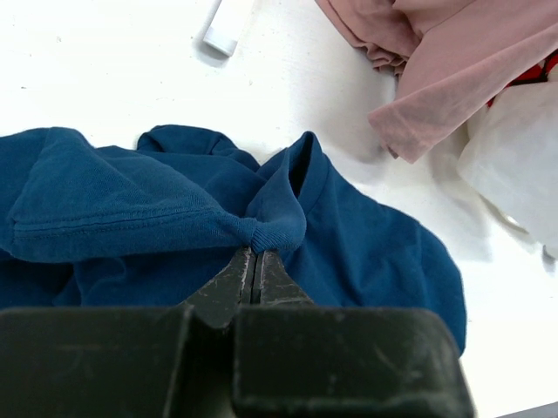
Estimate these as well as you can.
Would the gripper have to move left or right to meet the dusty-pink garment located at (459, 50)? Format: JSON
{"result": "right"}

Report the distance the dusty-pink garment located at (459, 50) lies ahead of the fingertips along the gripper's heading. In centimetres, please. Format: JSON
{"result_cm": 22.0}

